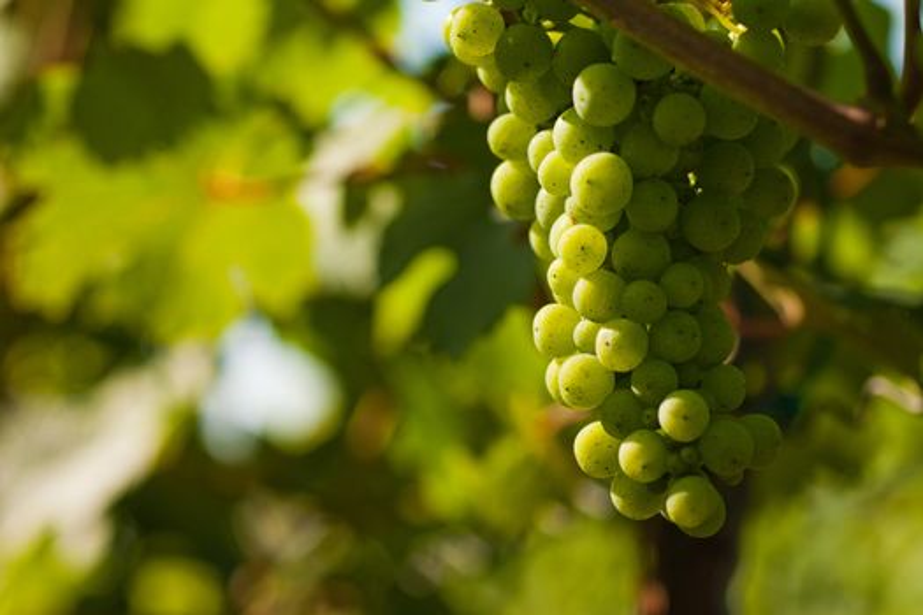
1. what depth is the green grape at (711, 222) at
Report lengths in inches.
About 21.2 inches.
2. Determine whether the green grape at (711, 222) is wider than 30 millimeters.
No.
